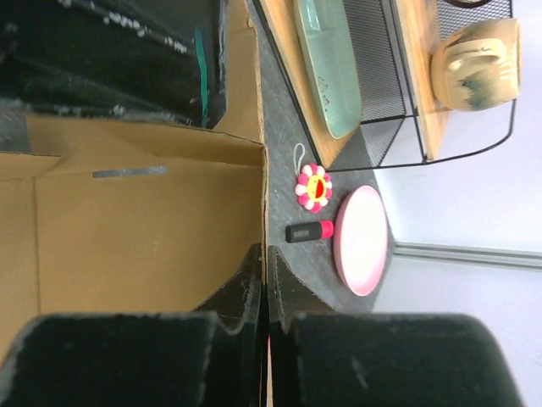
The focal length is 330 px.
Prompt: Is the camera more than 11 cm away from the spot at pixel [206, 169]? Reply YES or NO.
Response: YES

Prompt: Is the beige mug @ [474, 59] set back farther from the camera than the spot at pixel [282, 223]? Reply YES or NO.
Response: NO

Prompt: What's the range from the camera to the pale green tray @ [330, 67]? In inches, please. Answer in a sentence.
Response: Along the camera's viewing axis, the pale green tray @ [330, 67] is 19.6 in out.

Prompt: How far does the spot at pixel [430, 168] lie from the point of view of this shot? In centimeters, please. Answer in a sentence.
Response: The spot at pixel [430, 168] is at a depth of 66.7 cm.

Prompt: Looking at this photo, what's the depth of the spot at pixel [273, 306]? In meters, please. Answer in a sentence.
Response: In camera coordinates, the spot at pixel [273, 306] has a depth of 0.080 m.

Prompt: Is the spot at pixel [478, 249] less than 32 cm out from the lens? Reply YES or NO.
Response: NO

